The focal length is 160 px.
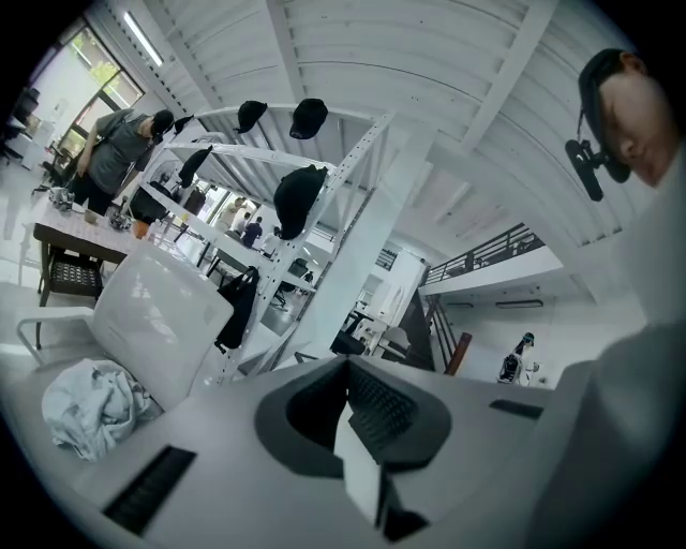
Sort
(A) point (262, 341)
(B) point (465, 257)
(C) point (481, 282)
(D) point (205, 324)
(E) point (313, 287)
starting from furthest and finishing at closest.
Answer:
(B) point (465, 257)
(C) point (481, 282)
(E) point (313, 287)
(A) point (262, 341)
(D) point (205, 324)

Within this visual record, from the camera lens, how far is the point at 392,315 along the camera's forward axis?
287.4 cm

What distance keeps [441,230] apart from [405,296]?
3.22 metres

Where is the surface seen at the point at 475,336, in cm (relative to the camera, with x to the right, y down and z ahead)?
(336.4, 154.2, 323.6)

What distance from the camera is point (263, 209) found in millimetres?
5133

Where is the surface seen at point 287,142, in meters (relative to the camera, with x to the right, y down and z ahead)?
(-0.412, -1.015, 0.985)

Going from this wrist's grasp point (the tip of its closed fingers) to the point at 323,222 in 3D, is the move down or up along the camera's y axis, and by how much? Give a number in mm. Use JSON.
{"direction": "up", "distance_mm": 424}

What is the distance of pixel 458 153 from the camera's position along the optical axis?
105.2cm

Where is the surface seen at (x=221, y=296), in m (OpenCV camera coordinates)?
(-0.323, 0.057, 0.370)

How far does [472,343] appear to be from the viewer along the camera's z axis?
126.57 inches

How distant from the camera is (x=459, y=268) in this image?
160.22 inches

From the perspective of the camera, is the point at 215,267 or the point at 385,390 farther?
the point at 215,267

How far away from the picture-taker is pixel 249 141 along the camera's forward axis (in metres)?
1.11

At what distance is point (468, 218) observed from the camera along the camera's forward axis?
11.739ft

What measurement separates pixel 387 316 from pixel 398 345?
69.3cm

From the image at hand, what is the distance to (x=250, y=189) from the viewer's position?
43.79 inches

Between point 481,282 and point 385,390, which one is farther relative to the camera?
point 481,282

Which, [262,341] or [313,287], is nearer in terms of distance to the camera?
[262,341]

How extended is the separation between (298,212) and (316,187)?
0.10 m

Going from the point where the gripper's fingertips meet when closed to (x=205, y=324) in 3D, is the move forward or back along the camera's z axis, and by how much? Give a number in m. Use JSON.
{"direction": "forward", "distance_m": 0.209}

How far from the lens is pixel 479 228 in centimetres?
357.2

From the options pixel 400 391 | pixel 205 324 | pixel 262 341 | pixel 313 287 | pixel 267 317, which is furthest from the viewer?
pixel 267 317

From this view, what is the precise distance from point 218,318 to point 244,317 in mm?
81

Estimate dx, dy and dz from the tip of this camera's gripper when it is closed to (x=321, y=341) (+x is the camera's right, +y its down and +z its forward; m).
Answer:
(-0.124, 0.313, 0.736)

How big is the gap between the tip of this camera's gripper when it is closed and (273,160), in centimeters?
76.1

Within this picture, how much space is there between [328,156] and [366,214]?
0.53 metres

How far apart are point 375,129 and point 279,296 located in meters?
3.38
